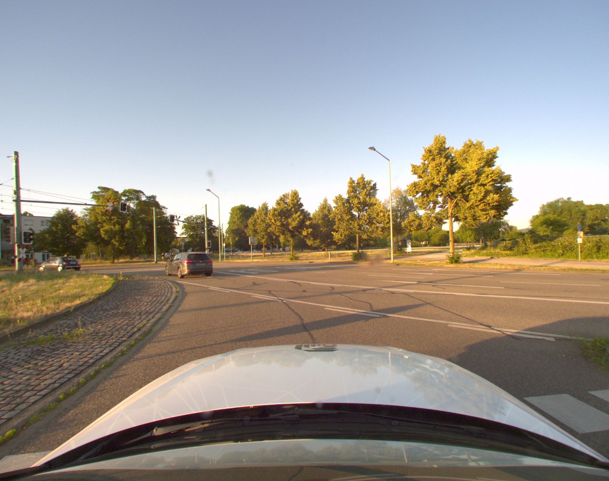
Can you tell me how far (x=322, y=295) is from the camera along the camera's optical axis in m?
8.19

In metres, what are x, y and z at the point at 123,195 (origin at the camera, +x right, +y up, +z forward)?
(-31.39, 7.62, 46.16)

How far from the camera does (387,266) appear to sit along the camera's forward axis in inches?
813

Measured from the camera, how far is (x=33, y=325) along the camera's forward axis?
199 inches

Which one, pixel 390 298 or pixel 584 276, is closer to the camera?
pixel 390 298

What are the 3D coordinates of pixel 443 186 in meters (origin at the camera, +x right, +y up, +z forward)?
(10.50, 3.98, 19.18)

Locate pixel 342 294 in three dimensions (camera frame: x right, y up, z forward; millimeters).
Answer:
(1250, -1733, 8273)

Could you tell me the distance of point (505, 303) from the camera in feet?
21.0

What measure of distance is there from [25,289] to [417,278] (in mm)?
16265

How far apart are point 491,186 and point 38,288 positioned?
80.8ft

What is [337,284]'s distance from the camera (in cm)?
1057

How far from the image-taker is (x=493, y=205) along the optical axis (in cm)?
1902

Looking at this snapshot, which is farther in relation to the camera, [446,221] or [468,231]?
[468,231]

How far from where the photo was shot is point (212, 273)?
1553 cm

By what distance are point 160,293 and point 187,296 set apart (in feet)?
3.47

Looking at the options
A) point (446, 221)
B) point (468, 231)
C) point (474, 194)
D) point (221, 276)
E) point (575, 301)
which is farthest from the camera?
point (468, 231)

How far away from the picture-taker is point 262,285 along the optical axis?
36.2ft

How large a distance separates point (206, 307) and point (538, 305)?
27.4 ft

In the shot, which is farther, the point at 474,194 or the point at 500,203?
the point at 500,203

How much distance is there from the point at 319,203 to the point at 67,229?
44.8 meters

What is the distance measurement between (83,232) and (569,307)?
5100 cm

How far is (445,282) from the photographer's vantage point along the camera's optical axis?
10.6 m

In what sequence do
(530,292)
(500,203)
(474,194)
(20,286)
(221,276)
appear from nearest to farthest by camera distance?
(530,292)
(20,286)
(221,276)
(474,194)
(500,203)
